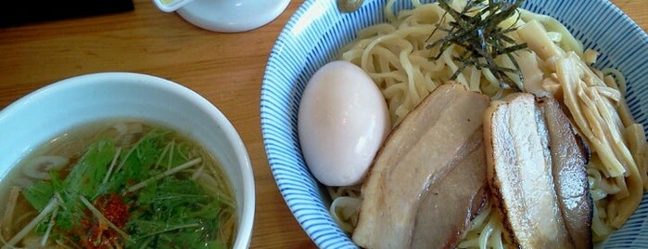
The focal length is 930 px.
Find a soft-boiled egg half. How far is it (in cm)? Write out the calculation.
Pixel: (341, 124)
Opposite edges: (338, 185), (344, 61)
Apparent size = sqrt((344 - 338)**2 + (185 - 61)**2) = 124 px
True size ~ 5.4 cm
Distance from the camera = focal length * true size / apparent size = 930 * 5.4 / 124 = 40.5 cm
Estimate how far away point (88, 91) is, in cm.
37.2
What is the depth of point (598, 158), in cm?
41.8
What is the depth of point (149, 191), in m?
0.37
